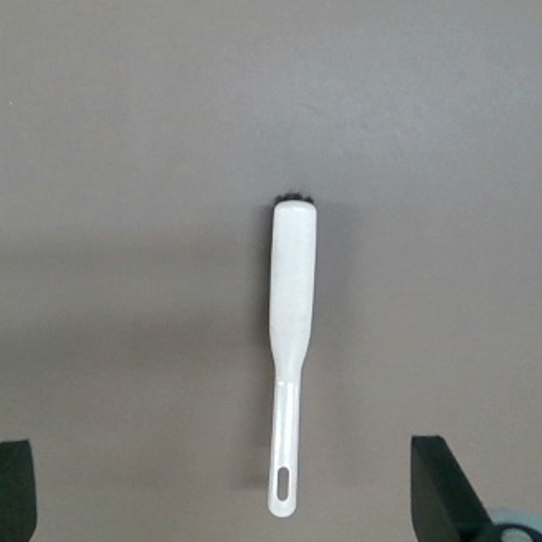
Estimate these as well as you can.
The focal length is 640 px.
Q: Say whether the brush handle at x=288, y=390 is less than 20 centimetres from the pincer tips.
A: No
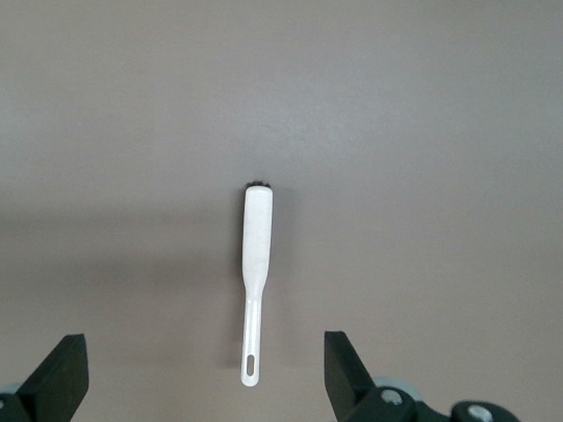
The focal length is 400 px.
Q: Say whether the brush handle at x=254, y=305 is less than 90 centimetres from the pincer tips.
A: Yes
